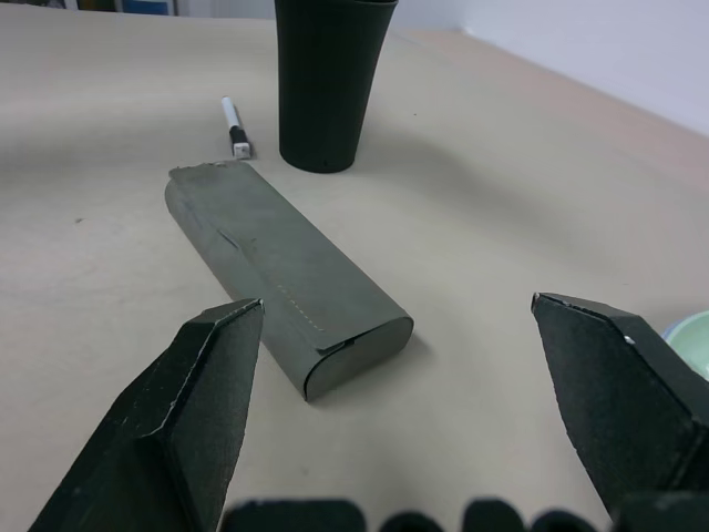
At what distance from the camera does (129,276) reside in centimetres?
20.3

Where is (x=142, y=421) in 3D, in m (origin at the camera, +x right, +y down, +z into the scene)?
(-0.028, 0.021, 0.059)

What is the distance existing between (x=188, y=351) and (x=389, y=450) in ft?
0.361

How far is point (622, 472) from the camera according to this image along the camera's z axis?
0.070 meters

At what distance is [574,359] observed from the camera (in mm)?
85

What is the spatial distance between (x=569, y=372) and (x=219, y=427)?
0.068m

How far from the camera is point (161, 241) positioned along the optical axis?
0.228 meters

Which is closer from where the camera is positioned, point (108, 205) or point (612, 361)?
point (612, 361)

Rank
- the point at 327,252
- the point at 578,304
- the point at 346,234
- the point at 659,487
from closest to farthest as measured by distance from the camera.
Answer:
the point at 659,487 → the point at 578,304 → the point at 327,252 → the point at 346,234

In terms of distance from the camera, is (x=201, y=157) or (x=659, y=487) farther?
(x=201, y=157)

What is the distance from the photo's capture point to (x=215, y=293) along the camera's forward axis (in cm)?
20.5

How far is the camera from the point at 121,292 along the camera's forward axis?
7.67 inches

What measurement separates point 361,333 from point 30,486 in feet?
0.370

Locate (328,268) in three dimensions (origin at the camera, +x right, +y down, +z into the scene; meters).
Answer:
(-0.008, 0.002, 0.191)

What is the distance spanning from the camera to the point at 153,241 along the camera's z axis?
0.743ft

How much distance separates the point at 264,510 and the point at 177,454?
17 millimetres

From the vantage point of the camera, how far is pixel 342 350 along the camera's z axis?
158 millimetres

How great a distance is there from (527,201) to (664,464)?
11.36 inches

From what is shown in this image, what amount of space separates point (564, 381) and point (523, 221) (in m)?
0.233

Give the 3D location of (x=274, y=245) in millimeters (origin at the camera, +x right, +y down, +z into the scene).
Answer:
(-33, -9, 197)

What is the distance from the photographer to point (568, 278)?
0.257 metres

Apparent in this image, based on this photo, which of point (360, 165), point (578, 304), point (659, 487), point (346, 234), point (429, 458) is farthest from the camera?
point (360, 165)

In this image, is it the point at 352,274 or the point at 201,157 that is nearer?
the point at 352,274
